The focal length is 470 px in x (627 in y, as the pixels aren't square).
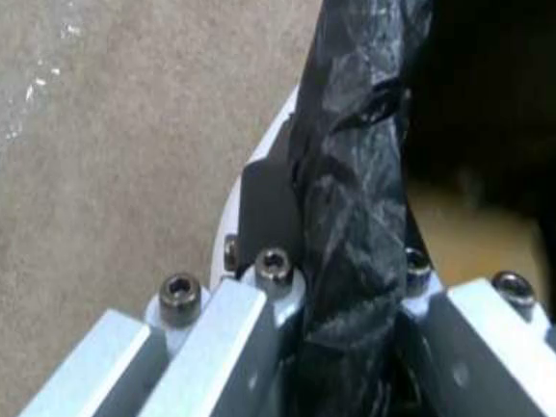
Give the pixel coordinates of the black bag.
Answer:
[356, 126]

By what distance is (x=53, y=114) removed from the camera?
19.45 inches

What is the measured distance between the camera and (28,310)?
42.3 centimetres

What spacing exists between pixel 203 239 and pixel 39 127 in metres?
0.194

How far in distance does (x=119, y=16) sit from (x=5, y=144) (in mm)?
179

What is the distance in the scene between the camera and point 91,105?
0.510m

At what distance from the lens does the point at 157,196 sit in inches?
19.54

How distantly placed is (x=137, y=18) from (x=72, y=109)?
0.127 m

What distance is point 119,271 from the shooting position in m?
0.459

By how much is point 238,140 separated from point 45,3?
261 millimetres

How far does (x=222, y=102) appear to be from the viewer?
1.840ft

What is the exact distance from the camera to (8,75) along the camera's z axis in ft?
1.622

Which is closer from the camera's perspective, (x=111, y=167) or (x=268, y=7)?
(x=111, y=167)

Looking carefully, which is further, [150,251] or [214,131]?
[214,131]

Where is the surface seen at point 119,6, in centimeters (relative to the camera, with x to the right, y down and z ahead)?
(-19.7, -18.9, 56.8)

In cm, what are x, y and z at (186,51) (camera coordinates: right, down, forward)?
(-11.3, -14.6, 57.2)

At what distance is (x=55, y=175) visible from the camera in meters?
0.472

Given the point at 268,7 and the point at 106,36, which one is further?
the point at 268,7
